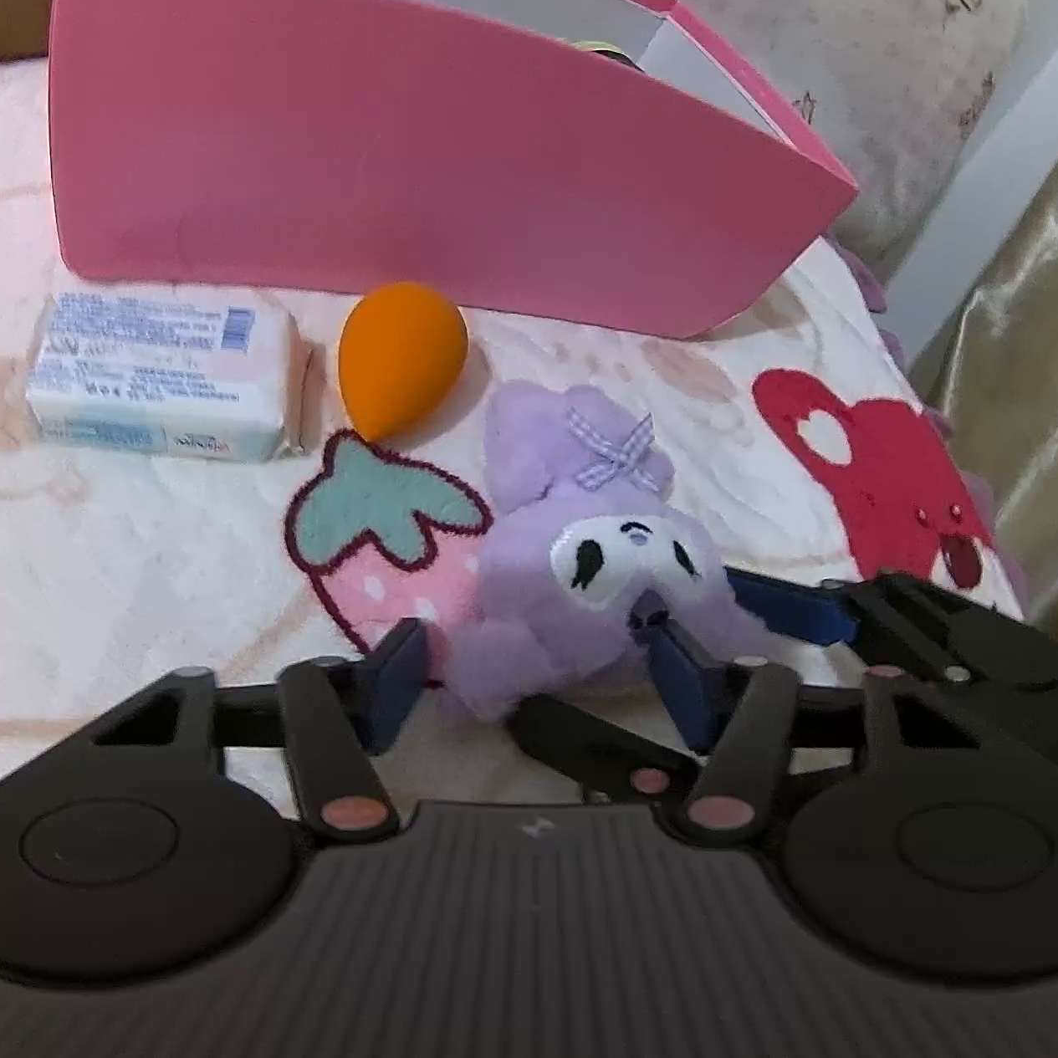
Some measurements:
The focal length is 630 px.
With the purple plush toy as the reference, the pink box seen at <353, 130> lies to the left in the picture.
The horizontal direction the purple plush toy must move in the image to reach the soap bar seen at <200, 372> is left.
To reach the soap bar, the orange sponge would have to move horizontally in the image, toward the left.
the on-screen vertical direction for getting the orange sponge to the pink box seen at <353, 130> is up
